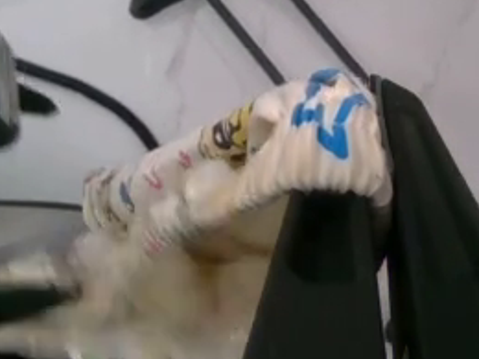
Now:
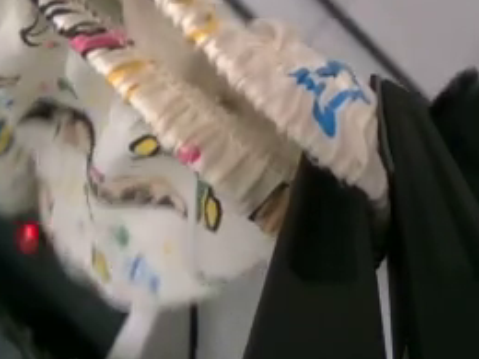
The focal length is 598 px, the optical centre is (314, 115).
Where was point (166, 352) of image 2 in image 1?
out of view
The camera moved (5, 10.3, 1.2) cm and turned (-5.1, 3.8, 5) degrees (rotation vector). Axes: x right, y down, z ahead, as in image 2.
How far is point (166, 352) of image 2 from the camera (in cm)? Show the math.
Match in image 1: out of view, so can't triangulate
Depth by eye ≈ 62.8 cm
